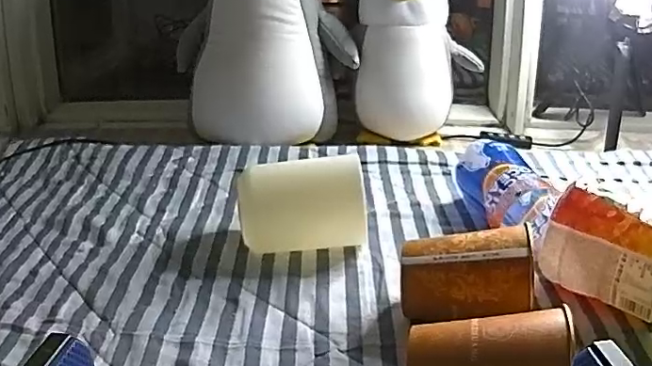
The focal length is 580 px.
### If y increases upward from the bottom of the image, is the y of the orange-labelled bottle located at (610,244) minus the y of the blue-capped bottle located at (496,179) negative or positive?
negative

### Along the image's horizontal, which way should someone push the orange-labelled bottle located at (610,244) to move it toward the blue-capped bottle located at (496,179), right or left?
left

### If the image were flipped vertically, which would be further left, the cream cup located at (300,201) or the blue-capped bottle located at (496,179)?
the cream cup

### Assuming the lens faces south, is the cream cup located at (300,201) east or west of the orange-labelled bottle located at (610,244)?
east

